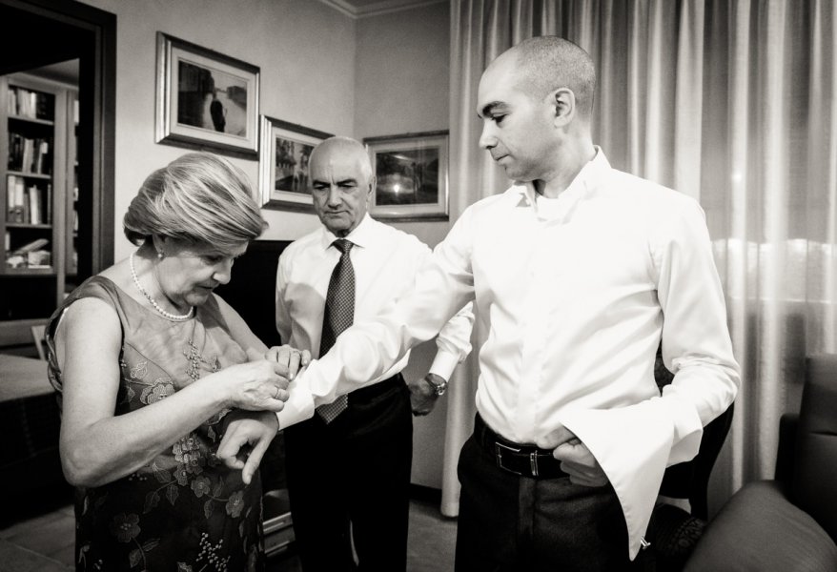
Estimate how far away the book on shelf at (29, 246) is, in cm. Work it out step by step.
Endpoints: (12, 253), (48, 240)
Physical span ~ 33.5 cm
Span in pixels = sqrt((48 - 12)**2 + (253 - 240)**2) = 38 px
Focal length ~ 640 px
Depth = focal length * physical span / span in pixels = 640 * 33.5 / 38 = 564.2 cm
